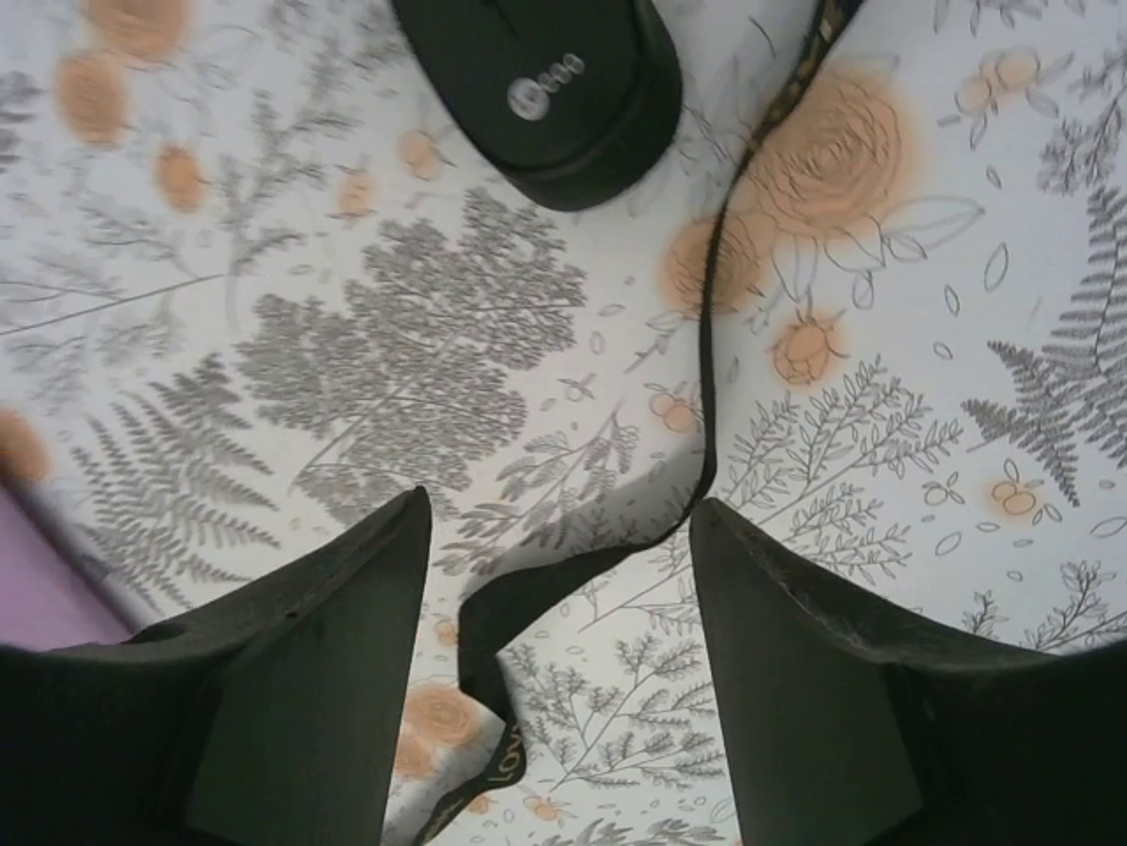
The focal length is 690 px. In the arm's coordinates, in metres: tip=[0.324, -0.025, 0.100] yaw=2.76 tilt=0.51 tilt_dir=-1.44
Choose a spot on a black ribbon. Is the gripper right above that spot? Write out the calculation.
Black ribbon: pixel (515, 600)
Spot straight below the gripper: (636, 369)
Error right in the image ≈ -0.044 m
Error up in the image ≈ -0.101 m
Image right, in the arm's axes = (cos(yaw), sin(yaw)) = (cos(2.76), sin(2.76)) = (-0.928, 0.372)
Image up, in the arm's axes = (-sin(yaw), cos(yaw)) = (-0.372, -0.928)
Move = error right · image right + error up · image up = -0.044 · (-0.928, 0.372) + (-0.101) · (-0.372, -0.928) = (0.078, 0.077) m
Goal = tip + move = (0.324, -0.025) + (0.078, 0.077) = (0.402, 0.052) m
Length of the move = √(0.078² + 0.077²) = 0.110 m
Lined up (within 0.02 m)? 0.110 ≥ 0.02, so no
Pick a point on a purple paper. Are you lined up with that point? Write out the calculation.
Purple paper: pixel (48, 607)
Spot straight below the gripper: (636, 369)
Error right in the image ≈ -0.272 m
Error up in the image ≈ -0.136 m
Image right, in the arm's axes = (cos(yaw), sin(yaw)) = (cos(2.76), sin(2.76)) = (-0.928, 0.372)
Image up, in the arm's axes = (-sin(yaw), cos(yaw)) = (-0.372, -0.928)
Move = error right · image right + error up · image up = -0.272 · (-0.928, 0.372) + (-0.136) · (-0.372, -0.928) = (0.303, 0.025) m
Goal = tip + move = (0.324, -0.025) + (0.303, 0.025) = (0.627, 0.000) m
Length of the move = √(0.303² + 0.025²) = 0.304 m
Lined up (within 0.02 m)? 0.304 ≥ 0.02, so no
